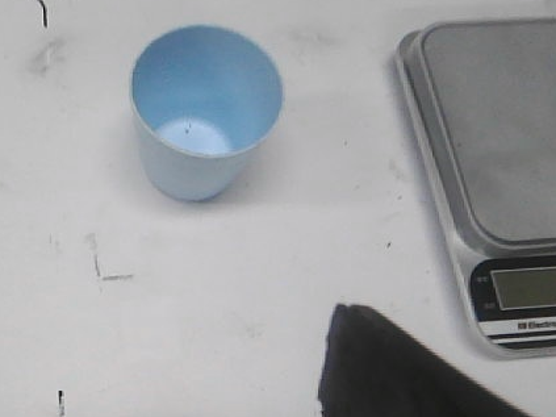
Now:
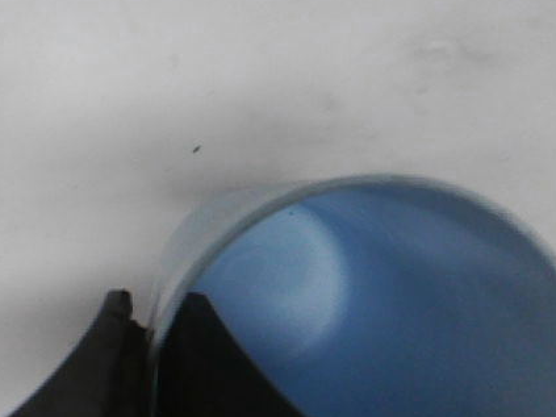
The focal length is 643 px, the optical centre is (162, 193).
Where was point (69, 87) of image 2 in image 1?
[111, 41]
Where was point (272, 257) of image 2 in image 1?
[223, 107]
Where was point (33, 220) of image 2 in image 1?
[87, 104]
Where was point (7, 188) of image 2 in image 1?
[74, 87]
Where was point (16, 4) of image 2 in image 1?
[85, 2]
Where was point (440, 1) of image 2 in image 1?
[306, 15]
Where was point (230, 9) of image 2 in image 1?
[199, 12]
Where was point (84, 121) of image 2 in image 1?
[119, 58]
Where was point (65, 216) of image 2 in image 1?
[106, 103]
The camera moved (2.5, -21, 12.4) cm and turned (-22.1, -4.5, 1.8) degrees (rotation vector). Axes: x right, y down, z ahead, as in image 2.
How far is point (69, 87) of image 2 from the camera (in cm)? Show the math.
Same point in image 1: (111, 41)
Lens distortion: small
With the camera's turn undone = (111, 41) rotated by (22.1, 4.5, -1.8) degrees = (147, -261)
Shift in y = -261 - 87 = -348 px
Pixels from centre = -261 - 193 = -454 px
Depth = (focal length * move down - pixels from centre * move ahead) / shift = (643 * (-21) - (-454) * 12.4) / (-348) = (-13503 - (-5629.6)) / (-348) = -7873.4 / (-348) = 22.6 cm
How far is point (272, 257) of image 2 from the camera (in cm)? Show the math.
Same point in image 1: (223, 107)
Lens distortion: small
With the camera's turn undone = (223, 107) rotated by (22.1, 4.5, -1.8) degrees = (280, -180)
Shift in y = -180 - 257 = -437 px
Pixels from centre = -180 - 193 = -373 px
Depth = (focal length * move down - pixels from centre * move ahead) / shift = (643 * (-21) - (-373) * 12.4) / (-437) = (-13503 - (-4625.2)) / (-437) = -8877.8 / (-437) = 20.3 cm
